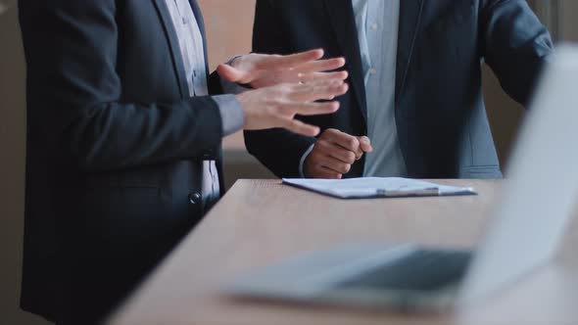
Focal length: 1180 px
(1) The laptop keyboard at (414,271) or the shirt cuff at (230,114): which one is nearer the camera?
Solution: laptop keyboard
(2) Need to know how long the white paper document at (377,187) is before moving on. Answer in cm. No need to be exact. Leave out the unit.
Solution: 31
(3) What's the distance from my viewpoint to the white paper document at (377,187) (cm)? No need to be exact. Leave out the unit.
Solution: 191
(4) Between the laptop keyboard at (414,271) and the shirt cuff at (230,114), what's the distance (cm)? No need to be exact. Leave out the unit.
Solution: 59
